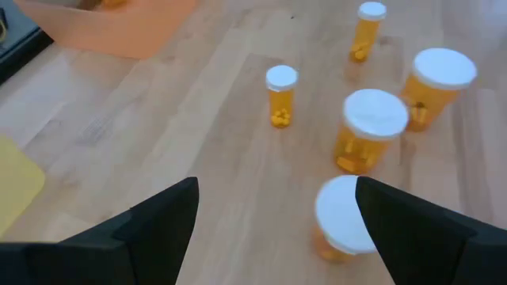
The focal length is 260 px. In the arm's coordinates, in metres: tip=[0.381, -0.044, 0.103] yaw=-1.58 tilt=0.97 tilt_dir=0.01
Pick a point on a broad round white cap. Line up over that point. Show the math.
Broad round white cap: at (375, 113)
Going straight down, the gripper lands at: (273, 252)
Offset right in the picture ≈ 0.075 m
Offset up in the picture ≈ 0.077 m
Picture right, in the arm's axes = (cos(yaw), sin(yaw)) = (cos(-1.58), sin(-1.58)) = (-0.009, -1.000)
Picture up, in the arm's axes = (-sin(yaw), cos(yaw)) = (1.000, -0.009)
Move = offset right · picture right + offset up · picture up = 0.075 · (-0.009, -1.000) + 0.077 · (1.000, -0.009) = (0.076, -0.076) m
Target = tip + move = (0.381, -0.044) + (0.076, -0.076) = (0.457, -0.120) m
Distance to move = √(0.076² + (-0.076)²) = 0.107 m
Lined up to begin with (within 0.02 m)? 0.107 ≥ 0.02, so no
